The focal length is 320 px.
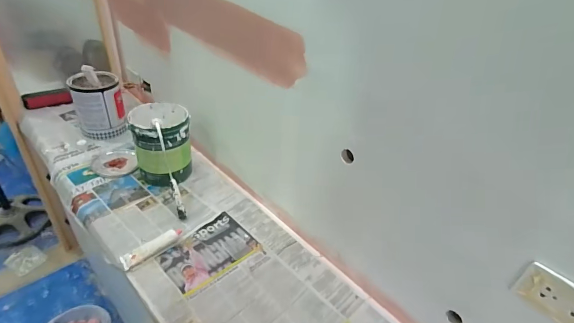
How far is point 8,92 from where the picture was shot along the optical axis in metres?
1.325

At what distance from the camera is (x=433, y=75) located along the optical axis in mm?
604

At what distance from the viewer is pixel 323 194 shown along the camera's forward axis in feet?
2.548

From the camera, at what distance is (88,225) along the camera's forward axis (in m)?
0.911

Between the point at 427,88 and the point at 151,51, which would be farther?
the point at 151,51

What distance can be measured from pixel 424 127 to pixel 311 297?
46.5 centimetres

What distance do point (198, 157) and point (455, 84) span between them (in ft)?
2.943

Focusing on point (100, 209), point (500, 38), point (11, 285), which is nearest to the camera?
point (500, 38)

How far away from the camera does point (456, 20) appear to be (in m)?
0.568

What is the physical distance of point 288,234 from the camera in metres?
0.929

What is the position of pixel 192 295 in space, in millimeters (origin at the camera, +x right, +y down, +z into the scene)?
(-219, 308, 748)

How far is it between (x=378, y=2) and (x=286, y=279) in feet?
2.148

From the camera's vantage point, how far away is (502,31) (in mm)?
511

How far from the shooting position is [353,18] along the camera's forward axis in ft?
2.134

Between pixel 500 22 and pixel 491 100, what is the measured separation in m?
0.121

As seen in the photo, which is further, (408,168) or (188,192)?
(188,192)

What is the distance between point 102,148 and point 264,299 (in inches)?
33.19

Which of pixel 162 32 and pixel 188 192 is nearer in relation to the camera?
pixel 188 192

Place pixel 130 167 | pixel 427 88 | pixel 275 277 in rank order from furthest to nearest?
pixel 130 167 > pixel 275 277 > pixel 427 88

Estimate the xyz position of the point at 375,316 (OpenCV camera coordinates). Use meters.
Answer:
(0.208, 0.363, 0.759)

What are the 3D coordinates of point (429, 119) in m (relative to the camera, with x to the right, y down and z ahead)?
(0.271, -0.079, 0.614)

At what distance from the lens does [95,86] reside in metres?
1.142

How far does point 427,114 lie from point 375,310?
0.475 meters
